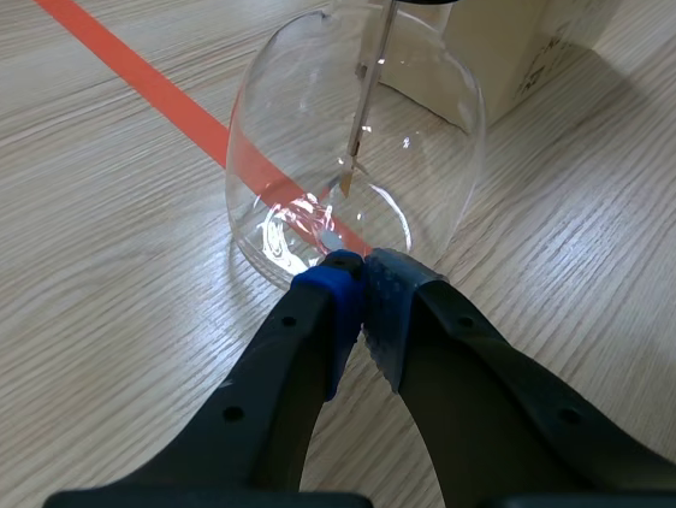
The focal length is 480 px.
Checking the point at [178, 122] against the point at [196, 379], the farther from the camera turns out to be the point at [178, 122].
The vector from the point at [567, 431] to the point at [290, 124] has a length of 11.4 centimetres.
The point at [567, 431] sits 6.4 centimetres from the camera.
